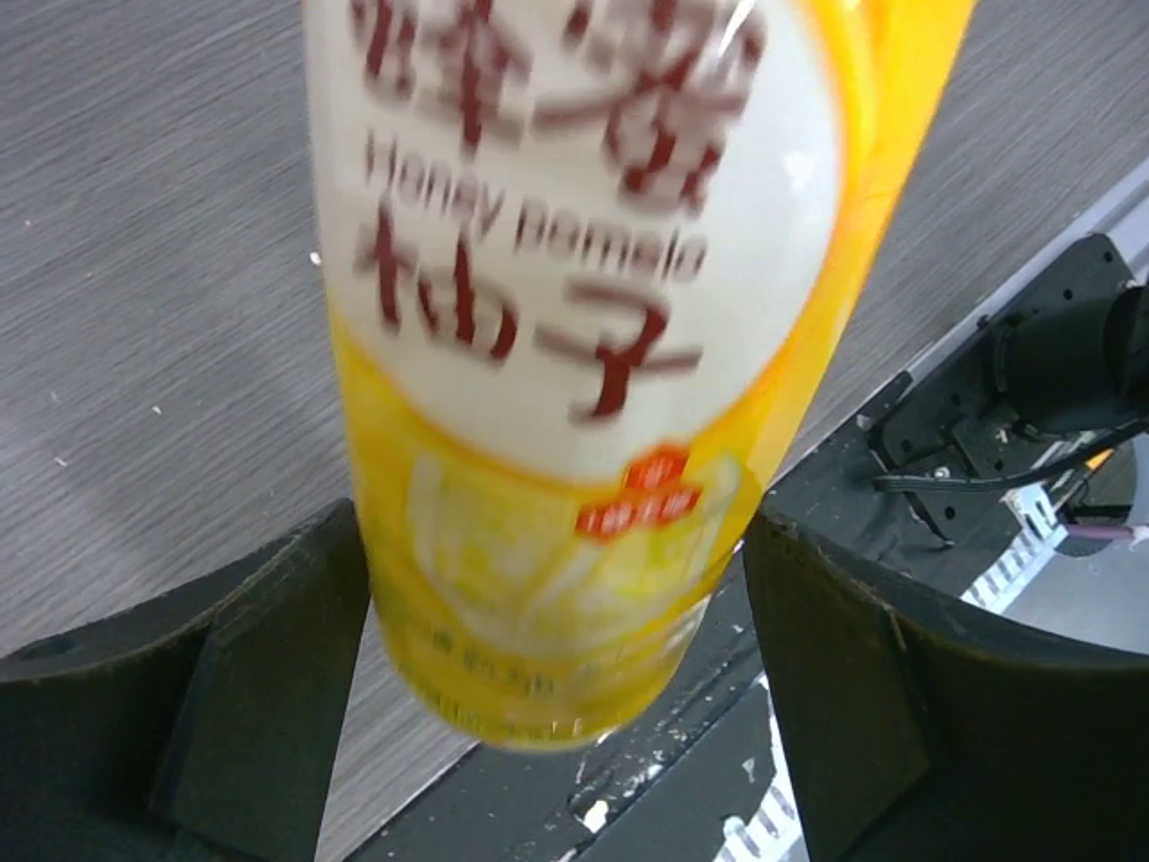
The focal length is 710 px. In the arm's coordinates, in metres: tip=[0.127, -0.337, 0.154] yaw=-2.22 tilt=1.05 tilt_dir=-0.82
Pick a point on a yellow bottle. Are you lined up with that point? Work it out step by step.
Yellow bottle: pixel (604, 214)
Going straight down, the gripper lands at: (560, 521)
Offset right in the picture ~ -0.023 m, after correcting for the viewing angle (in raw pixels, the point is right of the landing spot)
Offset up in the picture ~ 0.022 m
Picture right, in the arm's axes = (cos(yaw), sin(yaw)) = (cos(-2.22), sin(-2.22)) = (-0.605, -0.797)
Picture up, in the arm's axes = (-sin(yaw), cos(yaw)) = (0.797, -0.605)
Move = offset right * picture right + offset up * picture up = -0.023 * (-0.605, -0.797) + 0.022 * (0.797, -0.605) = (0.031, 0.005) m
New position = tip + move = (0.127, -0.337) + (0.031, 0.005) = (0.158, -0.332) m
Length of the move = sqrt(0.031**2 + 0.005**2) = 0.031 m
Lined up (within 0.02 m)? 0.031 >= 0.02, so no
